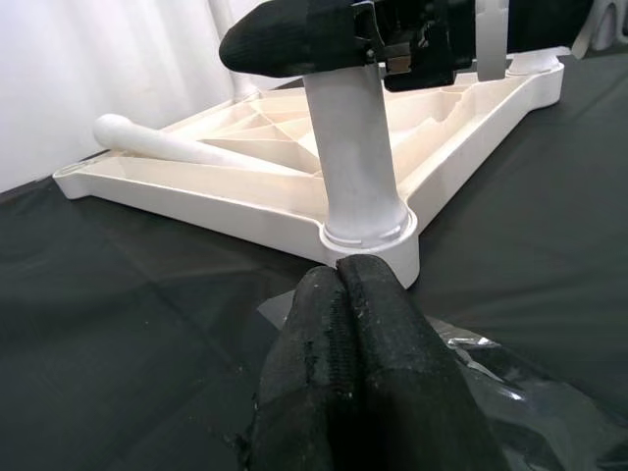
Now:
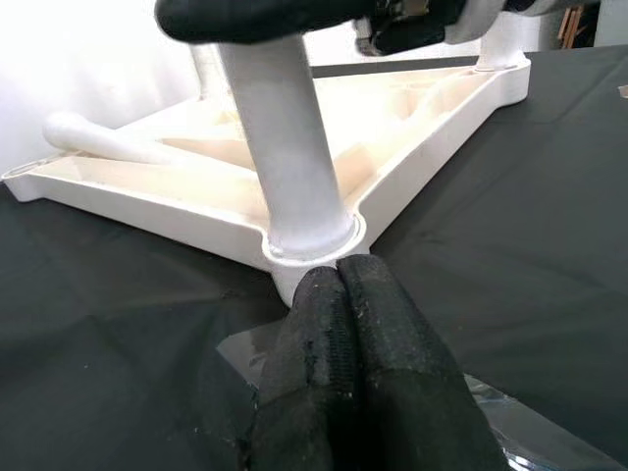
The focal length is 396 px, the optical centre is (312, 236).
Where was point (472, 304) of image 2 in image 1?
[474, 274]
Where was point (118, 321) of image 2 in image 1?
[171, 290]
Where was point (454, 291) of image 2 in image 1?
[459, 264]
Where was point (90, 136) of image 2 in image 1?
[136, 136]
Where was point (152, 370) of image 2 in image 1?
[203, 326]
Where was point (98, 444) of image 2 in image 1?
[164, 378]
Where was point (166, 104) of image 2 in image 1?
[199, 106]
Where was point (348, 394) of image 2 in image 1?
on the gripper
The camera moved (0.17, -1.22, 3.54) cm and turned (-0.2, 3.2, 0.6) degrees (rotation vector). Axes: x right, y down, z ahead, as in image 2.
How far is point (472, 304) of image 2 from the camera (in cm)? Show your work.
Same point in image 1: (474, 274)
Lens distortion: small
Without the rotation = (474, 274) rotated by (0.2, -3.2, -0.6) degrees = (449, 270)
Disparity in y = 270 − 304 = -34 px
Pixels from centre = 270 − 236 = 34 px
Depth = (focal length × move down − pixels from centre × move ahead) ÷ disparity = (396 × (-1.22) − 34 × 3.54) ÷ (-34) = (-483.12 − 120.36) ÷ (-34) = -603.48 ÷ (-34) = 17.7 cm
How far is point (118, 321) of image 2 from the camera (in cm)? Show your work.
Same point in image 1: (171, 290)
Lens distortion: small
Without the rotation = (171, 290) rotated by (0.2, -3.2, -0.6) degrees = (146, 291)
Disparity in y = 291 − 321 = -30 px
Pixels from centre = 291 − 236 = 55 px
Depth = (focal length × move down − pixels from centre × move ahead) ÷ disparity = (396 × (-1.22) − 55 × 3.54) ÷ (-30) = (-483.12 − 194.7) ÷ (-30) = -677.82 ÷ (-30) = 22.6 cm
